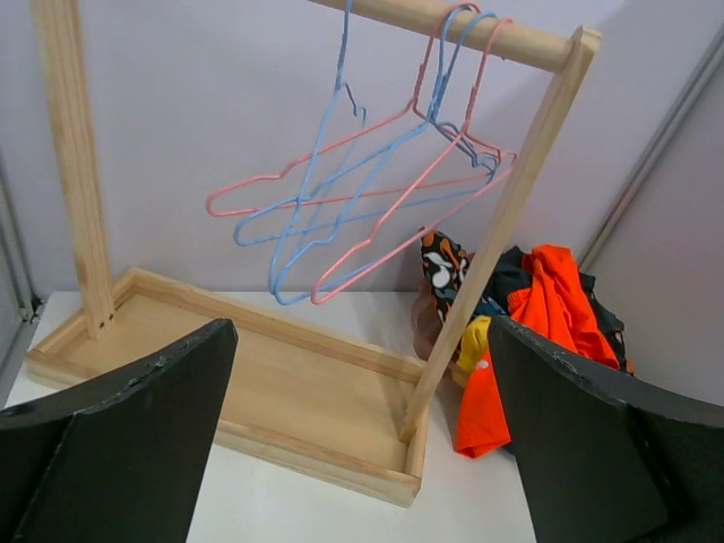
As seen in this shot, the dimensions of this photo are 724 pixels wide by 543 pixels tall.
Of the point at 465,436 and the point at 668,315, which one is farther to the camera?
the point at 668,315

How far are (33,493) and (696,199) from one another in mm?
1094

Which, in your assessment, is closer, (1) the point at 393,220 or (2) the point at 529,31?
(2) the point at 529,31

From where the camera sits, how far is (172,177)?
71.4cm

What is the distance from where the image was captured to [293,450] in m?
0.586

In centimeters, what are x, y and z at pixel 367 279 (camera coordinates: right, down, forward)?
(1.6, 1.3, 95.8)

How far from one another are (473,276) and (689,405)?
0.435 meters

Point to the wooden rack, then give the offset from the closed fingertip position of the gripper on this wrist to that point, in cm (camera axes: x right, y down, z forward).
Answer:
[283, 396], offset (-11.9, 17.6, 54.6)

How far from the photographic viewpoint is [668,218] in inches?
36.14

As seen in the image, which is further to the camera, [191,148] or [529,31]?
[191,148]

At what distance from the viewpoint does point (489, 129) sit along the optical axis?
0.805 meters

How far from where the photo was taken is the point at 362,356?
772 mm

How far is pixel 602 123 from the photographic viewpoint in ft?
2.847

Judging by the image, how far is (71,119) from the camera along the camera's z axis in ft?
1.694

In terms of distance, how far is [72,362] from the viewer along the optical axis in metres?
0.658

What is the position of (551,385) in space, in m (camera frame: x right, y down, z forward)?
(0.044, 0.026, 0.101)

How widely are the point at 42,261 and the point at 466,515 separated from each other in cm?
79.1

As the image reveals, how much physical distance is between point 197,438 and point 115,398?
0.134 ft
